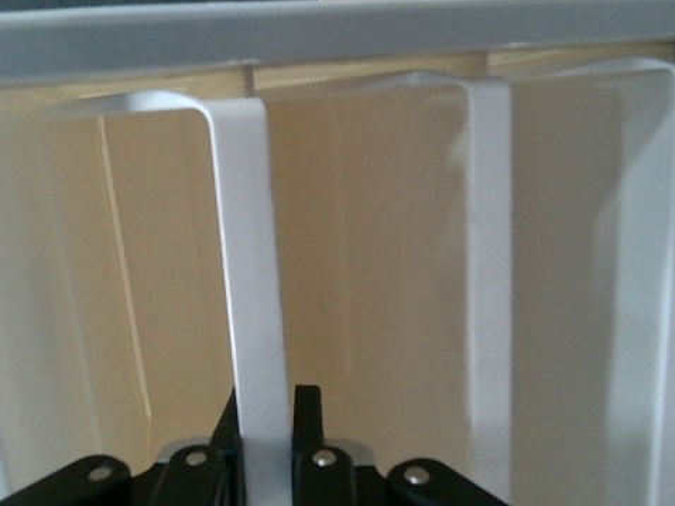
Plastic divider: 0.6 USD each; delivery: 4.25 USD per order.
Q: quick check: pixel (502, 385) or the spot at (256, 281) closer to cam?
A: The spot at (256, 281) is closest.
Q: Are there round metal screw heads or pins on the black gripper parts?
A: Yes, there are several.
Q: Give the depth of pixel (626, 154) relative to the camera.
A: Maybe 18.4 centimeters.
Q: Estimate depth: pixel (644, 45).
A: About 15.7 centimeters.
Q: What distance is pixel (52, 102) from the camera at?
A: The camera is 13.8 centimeters from pixel (52, 102).
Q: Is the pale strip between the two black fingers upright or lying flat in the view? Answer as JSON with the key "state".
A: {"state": "upright"}
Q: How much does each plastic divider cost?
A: 0.6 USD
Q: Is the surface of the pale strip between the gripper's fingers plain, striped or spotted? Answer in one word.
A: Plain
